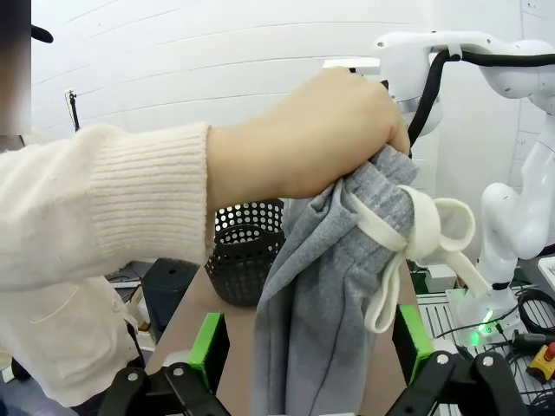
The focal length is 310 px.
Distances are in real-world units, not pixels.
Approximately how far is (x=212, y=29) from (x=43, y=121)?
1.54m

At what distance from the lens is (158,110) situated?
1720 mm

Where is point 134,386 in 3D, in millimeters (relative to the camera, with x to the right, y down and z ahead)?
(-46, 57, 84)

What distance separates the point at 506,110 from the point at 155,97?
6.750ft

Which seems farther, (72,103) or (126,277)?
(126,277)

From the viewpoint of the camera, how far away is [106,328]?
0.54 meters

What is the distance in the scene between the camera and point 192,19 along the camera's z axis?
1448 mm

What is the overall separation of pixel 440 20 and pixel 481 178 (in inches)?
37.00

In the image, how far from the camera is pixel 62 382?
450 mm

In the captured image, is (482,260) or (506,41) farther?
(506,41)

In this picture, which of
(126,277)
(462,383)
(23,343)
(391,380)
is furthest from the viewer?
(126,277)

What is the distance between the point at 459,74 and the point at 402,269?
47.69 inches

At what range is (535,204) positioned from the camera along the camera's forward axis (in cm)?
49.3

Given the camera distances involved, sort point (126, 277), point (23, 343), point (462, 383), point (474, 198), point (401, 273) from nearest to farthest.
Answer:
point (462, 383), point (23, 343), point (401, 273), point (474, 198), point (126, 277)

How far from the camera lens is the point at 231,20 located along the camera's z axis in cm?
143.1

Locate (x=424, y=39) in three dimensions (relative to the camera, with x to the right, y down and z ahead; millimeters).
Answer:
(229, -267, 395)

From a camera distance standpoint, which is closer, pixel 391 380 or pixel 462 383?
pixel 462 383

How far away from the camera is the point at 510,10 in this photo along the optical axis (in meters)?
1.13

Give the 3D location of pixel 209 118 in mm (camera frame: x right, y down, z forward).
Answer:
(-378, -531, 1694)

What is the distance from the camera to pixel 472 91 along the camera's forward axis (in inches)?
54.15

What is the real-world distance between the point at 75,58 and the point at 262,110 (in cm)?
136.8

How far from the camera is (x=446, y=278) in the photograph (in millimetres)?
1521

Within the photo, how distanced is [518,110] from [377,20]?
3.171 ft
